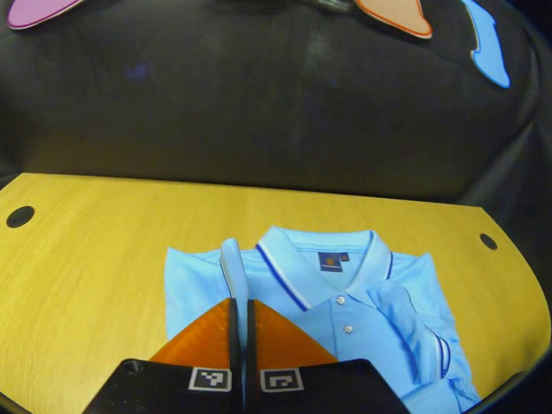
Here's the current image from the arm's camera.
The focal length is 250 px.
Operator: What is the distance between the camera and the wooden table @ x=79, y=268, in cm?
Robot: The camera is 17.3 cm from the wooden table @ x=79, y=268.
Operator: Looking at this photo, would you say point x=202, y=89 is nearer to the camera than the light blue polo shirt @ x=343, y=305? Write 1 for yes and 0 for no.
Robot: 0
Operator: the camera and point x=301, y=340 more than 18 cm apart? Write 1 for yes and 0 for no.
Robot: 0
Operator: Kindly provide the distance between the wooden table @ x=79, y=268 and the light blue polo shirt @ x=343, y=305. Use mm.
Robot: About 257 mm.
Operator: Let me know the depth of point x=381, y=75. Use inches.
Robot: Roughly 9.8 in from the viewpoint.
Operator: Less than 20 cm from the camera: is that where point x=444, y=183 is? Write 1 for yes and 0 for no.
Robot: 0
